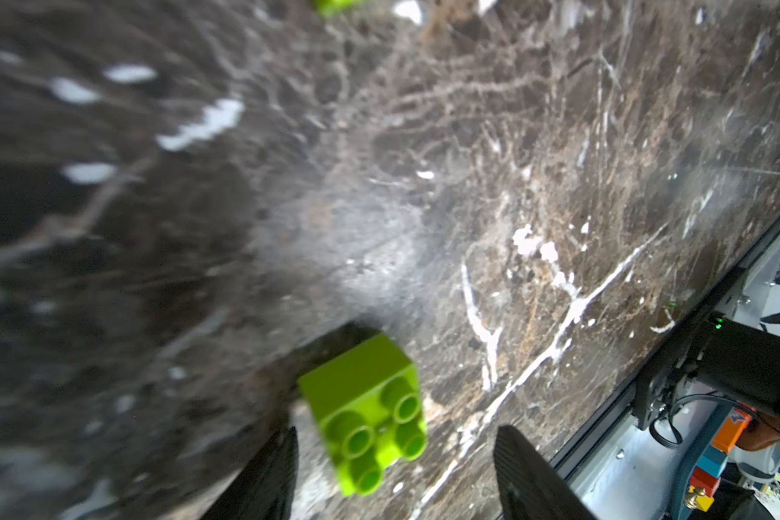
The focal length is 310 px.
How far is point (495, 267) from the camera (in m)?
0.130
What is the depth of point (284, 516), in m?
0.083
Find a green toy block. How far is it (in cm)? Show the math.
Pixel: (363, 390)
Edge pixels: (322, 435), (419, 395)
Size in the image = √((419 − 322)² + (435 − 395)²) = 105 px
Physical size ≈ 2.9 cm
Depth = focal length × physical size / size in the image = 310 × 2.9 / 105 = 8.6 cm
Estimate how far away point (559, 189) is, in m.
0.138
